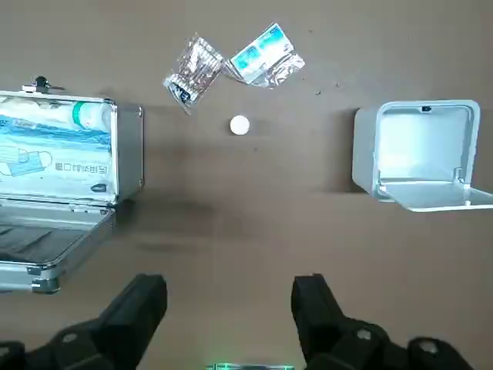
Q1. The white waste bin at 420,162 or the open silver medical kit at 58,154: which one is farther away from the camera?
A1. The white waste bin.

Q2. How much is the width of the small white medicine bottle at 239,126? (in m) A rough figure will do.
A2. Roughly 0.04 meters.

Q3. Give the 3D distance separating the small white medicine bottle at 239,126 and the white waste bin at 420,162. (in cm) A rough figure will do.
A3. Roughly 34 centimeters.

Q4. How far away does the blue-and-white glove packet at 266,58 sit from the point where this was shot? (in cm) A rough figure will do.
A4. Roughly 52 centimeters.

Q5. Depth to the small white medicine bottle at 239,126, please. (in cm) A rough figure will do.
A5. Roughly 53 centimeters.

